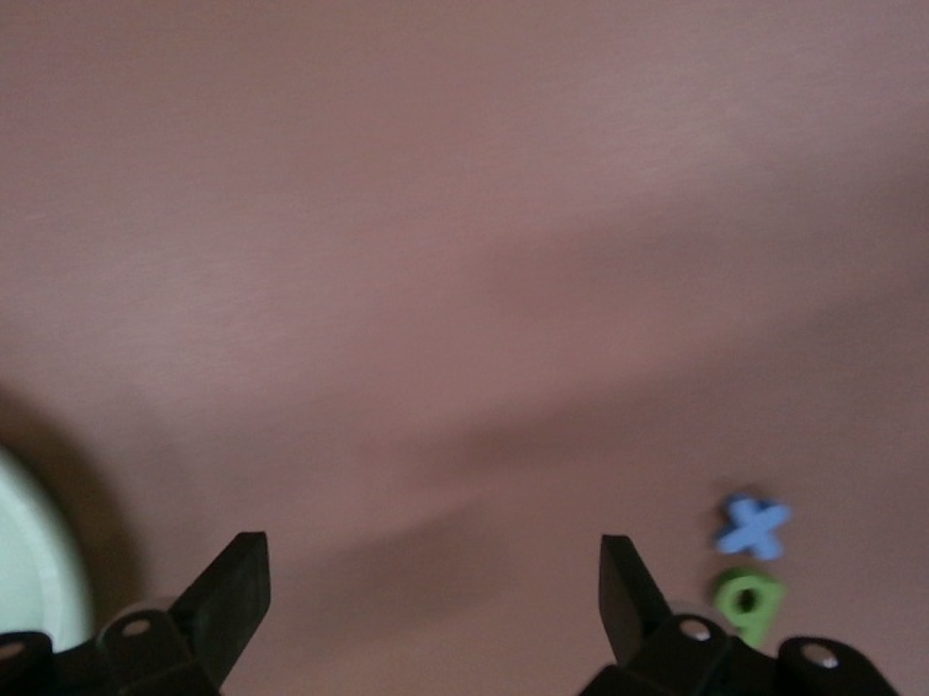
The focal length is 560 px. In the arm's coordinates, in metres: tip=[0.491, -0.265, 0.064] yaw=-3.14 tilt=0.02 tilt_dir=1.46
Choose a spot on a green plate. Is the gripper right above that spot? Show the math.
Green plate: at (44, 576)
Where the gripper would land: (445, 483)
Gap right in the picture ~ -0.152 m
Gap up in the picture ~ -0.025 m
Picture right, in the arm's axes = (cos(yaw), sin(yaw)) = (cos(-3.14), sin(-3.14)) = (-1.000, -0.002)
Picture up, in the arm's axes = (-sin(yaw), cos(yaw)) = (0.002, -1.000)
Move = gap right * picture right + gap up * picture up = -0.152 * (-1.000, -0.002) + (-0.025) * (0.002, -1.000) = (0.152, 0.025) m
Target = tip + move = (0.491, -0.265) + (0.152, 0.025) = (0.643, -0.240) m
Distance to move = sqrt(0.152**2 + 0.025**2) = 0.154 m
Lined up (within 0.02 m)? 0.154 >= 0.02, so no
